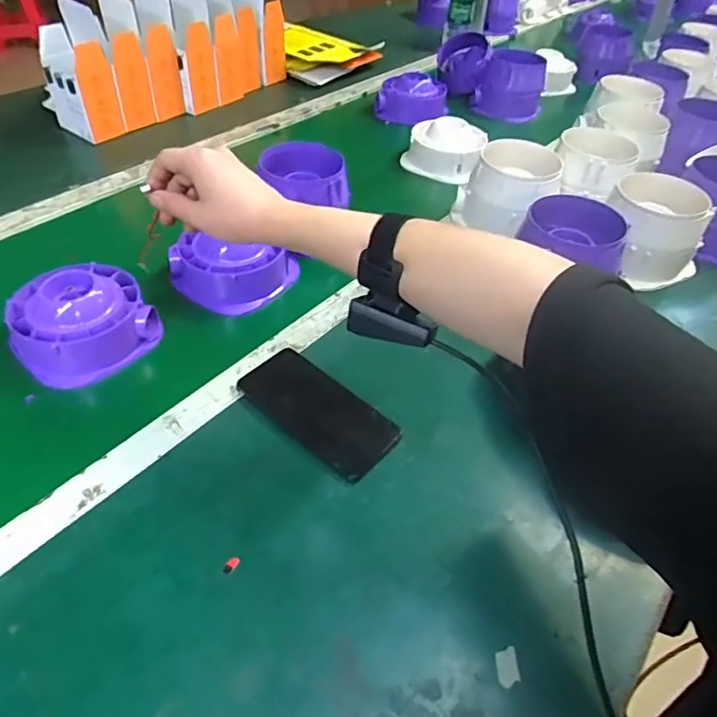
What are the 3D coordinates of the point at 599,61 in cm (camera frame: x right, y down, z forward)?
(55.5, -68.6, 123.7)

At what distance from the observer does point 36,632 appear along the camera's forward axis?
0.377 metres

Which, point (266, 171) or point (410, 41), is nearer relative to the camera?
point (266, 171)

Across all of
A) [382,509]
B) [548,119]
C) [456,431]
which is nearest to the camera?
[382,509]

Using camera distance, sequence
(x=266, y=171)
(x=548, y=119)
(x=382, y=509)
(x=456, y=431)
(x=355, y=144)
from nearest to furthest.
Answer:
(x=382, y=509) < (x=456, y=431) < (x=266, y=171) < (x=355, y=144) < (x=548, y=119)

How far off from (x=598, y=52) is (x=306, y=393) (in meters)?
1.194

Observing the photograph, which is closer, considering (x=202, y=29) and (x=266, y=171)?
(x=266, y=171)

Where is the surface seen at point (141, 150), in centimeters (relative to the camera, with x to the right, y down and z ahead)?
(-37.9, -36.3, 93.8)

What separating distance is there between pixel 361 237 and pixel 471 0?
115.3 cm

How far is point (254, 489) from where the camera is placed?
1.493ft

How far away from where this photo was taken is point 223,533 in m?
0.431

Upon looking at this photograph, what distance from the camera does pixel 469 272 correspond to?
0.345 m

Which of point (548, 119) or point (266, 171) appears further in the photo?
point (548, 119)

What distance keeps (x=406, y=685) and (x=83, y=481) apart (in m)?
0.305

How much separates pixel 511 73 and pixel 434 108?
0.166 m

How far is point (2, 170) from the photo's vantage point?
0.822 meters

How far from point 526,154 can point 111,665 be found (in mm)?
750

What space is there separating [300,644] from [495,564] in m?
0.163

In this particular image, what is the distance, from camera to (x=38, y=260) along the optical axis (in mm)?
728

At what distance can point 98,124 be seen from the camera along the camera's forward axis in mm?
868

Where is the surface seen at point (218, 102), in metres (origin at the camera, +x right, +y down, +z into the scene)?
(-0.260, -0.474, 0.994)

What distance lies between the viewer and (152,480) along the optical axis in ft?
1.497

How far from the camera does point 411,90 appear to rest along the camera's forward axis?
1.018 metres
